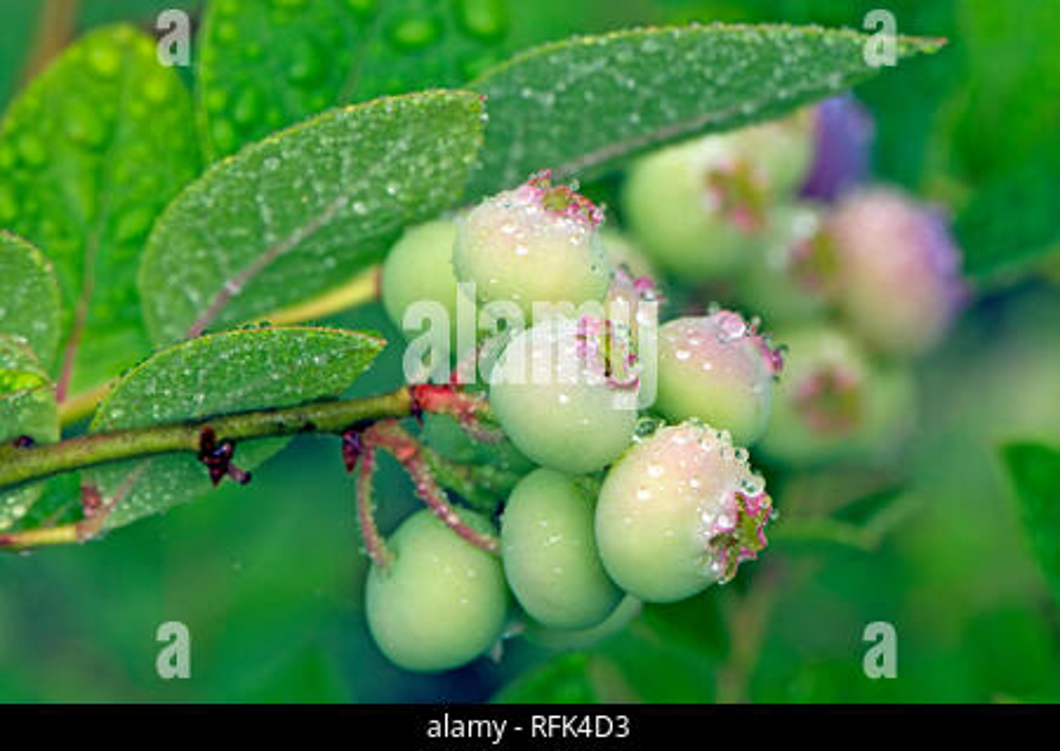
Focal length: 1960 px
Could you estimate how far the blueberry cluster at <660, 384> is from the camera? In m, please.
0.11 m or so.
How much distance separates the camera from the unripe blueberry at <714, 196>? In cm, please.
Somewhere near 15 cm.
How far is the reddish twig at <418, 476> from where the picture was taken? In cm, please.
Looks like 11 cm.
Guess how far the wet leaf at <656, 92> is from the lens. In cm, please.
The camera is 12 cm from the wet leaf at <656, 92>.
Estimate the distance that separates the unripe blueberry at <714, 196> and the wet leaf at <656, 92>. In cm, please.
About 3 cm.
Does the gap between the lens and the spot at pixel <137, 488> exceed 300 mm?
nope
